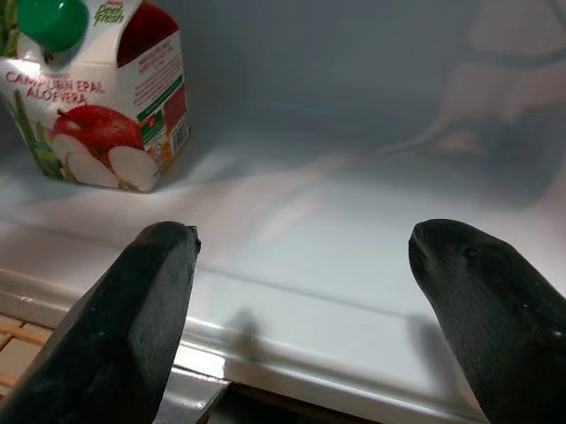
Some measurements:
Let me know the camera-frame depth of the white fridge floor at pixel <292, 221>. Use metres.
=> around 0.21 m
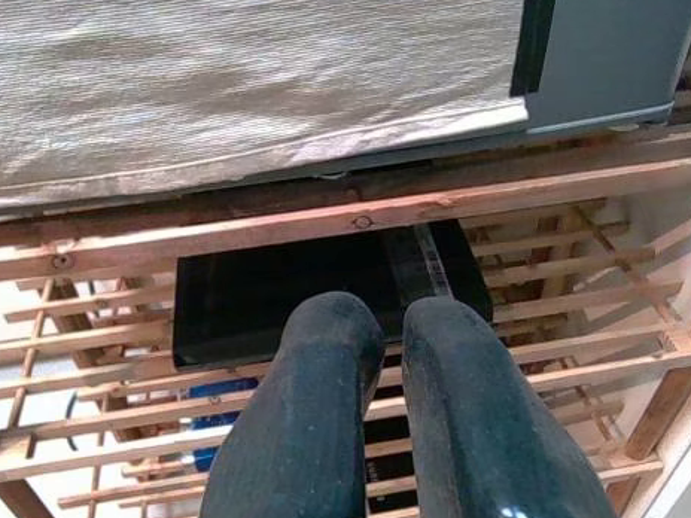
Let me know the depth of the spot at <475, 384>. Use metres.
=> around 0.07 m
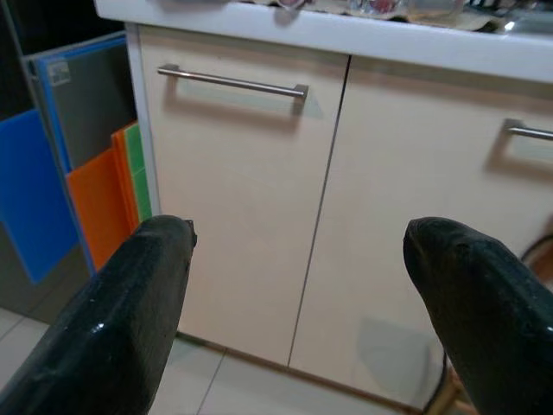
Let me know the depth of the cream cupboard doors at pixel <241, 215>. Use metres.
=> around 0.57 m
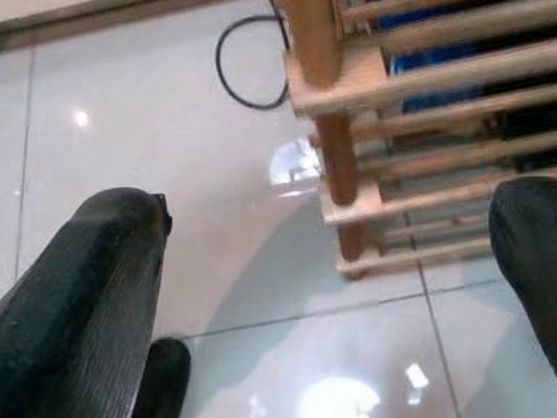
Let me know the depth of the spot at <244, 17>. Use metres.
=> around 0.87 m
